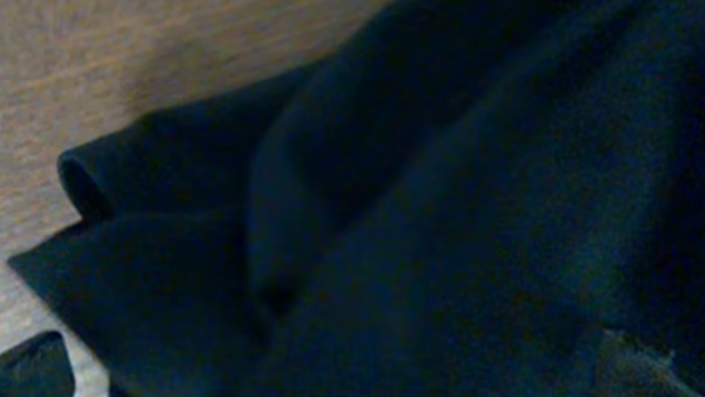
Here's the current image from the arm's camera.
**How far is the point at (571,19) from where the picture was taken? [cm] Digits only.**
15.4

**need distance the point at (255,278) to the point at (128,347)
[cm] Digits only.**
3.3

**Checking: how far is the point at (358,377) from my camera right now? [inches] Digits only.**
5.6

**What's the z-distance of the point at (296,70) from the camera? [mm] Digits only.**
146

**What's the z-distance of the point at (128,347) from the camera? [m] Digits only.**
0.127

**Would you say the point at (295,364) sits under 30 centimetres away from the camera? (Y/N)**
Y.

